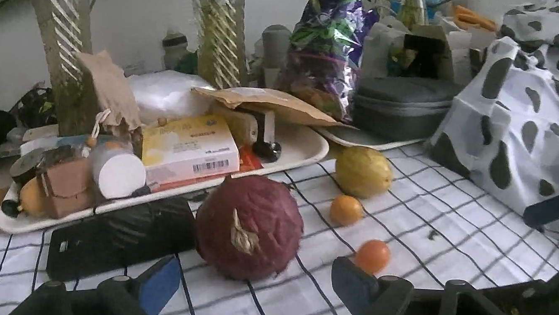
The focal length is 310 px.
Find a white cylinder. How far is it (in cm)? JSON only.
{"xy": [121, 174], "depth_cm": 29.3}
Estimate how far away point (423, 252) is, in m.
0.242
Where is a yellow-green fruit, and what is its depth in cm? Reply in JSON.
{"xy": [363, 171], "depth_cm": 29.1}
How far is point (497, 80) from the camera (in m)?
0.333
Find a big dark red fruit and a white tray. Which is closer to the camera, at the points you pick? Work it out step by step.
Big dark red fruit: at (249, 228), depth ≈ 19.5 cm
White tray: at (300, 159), depth ≈ 37.7 cm
Compare the depths: 19.5 < 37.7
Closer: big dark red fruit
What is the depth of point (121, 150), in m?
0.297
